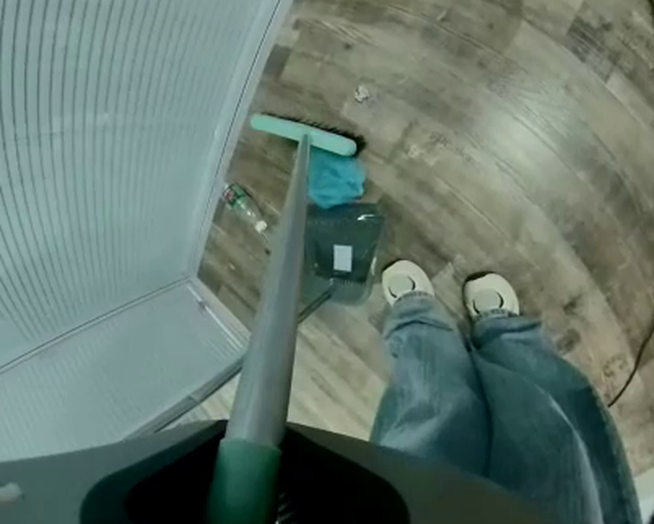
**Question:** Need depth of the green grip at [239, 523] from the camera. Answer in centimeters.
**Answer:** It's 4.8cm away.

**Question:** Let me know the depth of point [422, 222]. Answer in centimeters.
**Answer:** It's about 57.6cm away.

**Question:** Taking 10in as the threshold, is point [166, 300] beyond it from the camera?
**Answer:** yes

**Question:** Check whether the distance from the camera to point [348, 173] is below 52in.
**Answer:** yes

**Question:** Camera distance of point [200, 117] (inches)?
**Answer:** Close to 23.0in.

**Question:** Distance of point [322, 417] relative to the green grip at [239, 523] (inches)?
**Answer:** It's about 39.9in.

